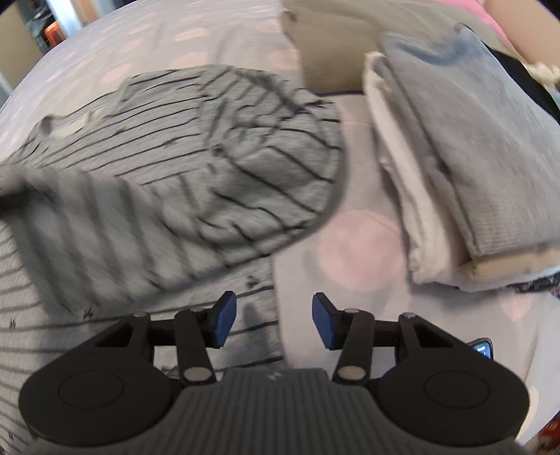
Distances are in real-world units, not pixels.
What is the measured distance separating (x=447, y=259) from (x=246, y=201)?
0.16 metres

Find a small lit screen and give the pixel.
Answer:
(483, 348)

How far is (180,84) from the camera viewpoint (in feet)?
0.98

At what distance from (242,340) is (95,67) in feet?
2.20

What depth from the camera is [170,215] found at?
19.4 cm

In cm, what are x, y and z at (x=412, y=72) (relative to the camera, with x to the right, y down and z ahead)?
(9.7, -11.7, 14.1)

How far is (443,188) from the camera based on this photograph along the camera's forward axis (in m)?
0.13

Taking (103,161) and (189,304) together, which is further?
(103,161)

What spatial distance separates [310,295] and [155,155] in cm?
21.3

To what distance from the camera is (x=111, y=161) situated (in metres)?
0.26

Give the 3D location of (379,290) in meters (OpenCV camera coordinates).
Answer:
(0.082, 0.043, 0.194)

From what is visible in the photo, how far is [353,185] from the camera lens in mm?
231

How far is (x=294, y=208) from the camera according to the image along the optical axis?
211 millimetres

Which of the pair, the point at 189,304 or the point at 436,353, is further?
the point at 189,304

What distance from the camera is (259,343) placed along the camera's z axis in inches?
7.14

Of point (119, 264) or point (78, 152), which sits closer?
point (119, 264)

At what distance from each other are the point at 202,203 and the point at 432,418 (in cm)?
20.1

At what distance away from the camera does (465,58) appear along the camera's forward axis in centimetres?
12.7
